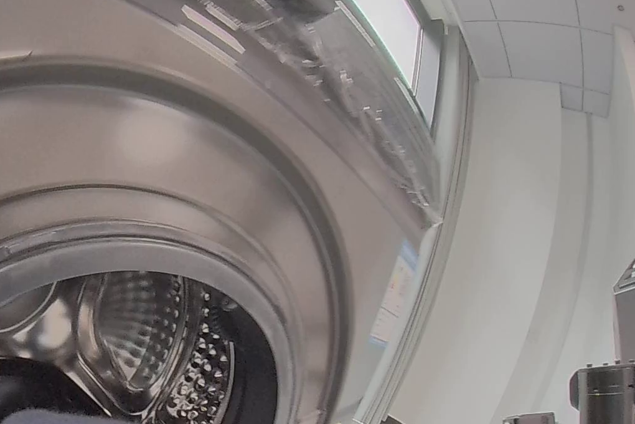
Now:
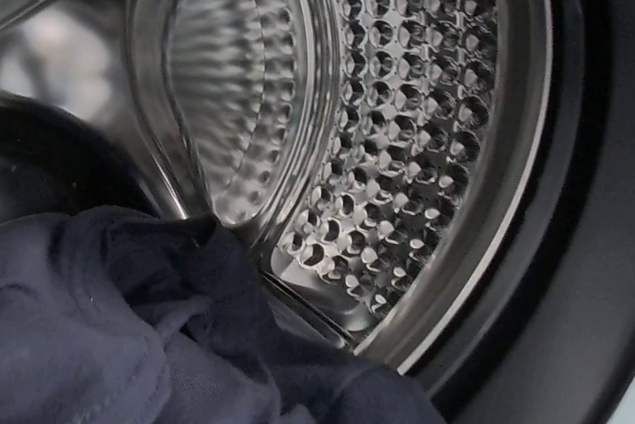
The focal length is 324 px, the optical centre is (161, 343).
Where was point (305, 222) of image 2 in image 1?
[176, 394]
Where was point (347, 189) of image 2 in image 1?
[197, 375]
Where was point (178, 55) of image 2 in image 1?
[99, 323]
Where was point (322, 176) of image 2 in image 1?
[185, 365]
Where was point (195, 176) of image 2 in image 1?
[113, 367]
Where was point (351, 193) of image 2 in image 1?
[199, 377]
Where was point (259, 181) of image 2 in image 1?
[151, 371]
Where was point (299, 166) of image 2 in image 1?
[174, 359]
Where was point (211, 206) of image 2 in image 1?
[122, 385]
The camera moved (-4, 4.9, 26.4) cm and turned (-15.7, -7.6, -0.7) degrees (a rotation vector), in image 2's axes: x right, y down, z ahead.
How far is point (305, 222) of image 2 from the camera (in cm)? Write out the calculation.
In image 1: (176, 394)
Lens distortion: too large to triangulate
Depth by eye: about 29.2 cm
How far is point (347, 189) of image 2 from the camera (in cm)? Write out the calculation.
In image 1: (197, 375)
Lens distortion: too large to triangulate
Depth by eye: about 25.5 cm
